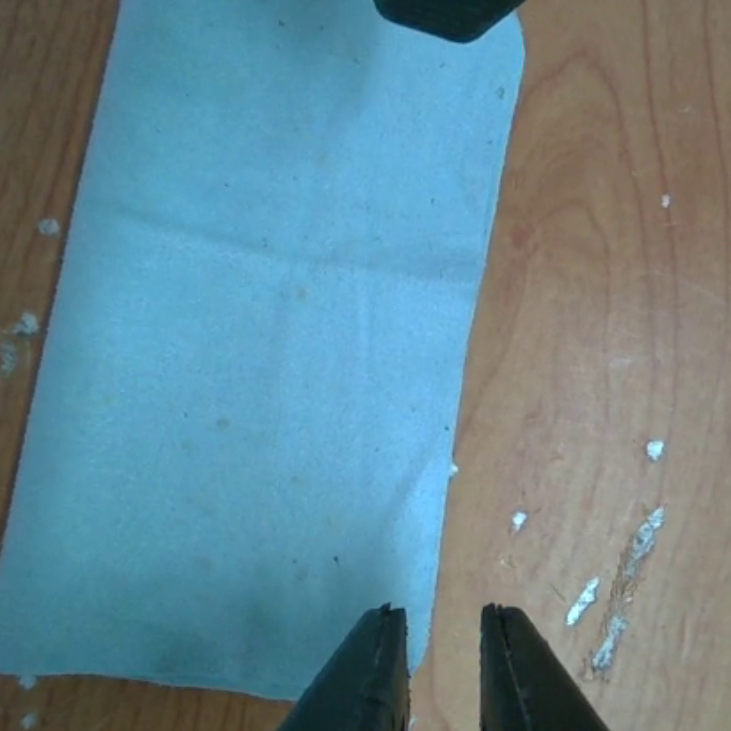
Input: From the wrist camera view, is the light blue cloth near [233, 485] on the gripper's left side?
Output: yes
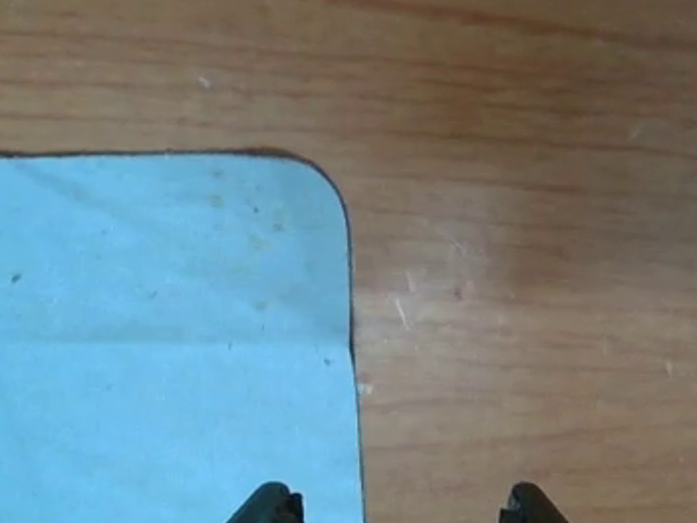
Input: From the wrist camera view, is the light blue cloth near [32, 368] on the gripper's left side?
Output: yes
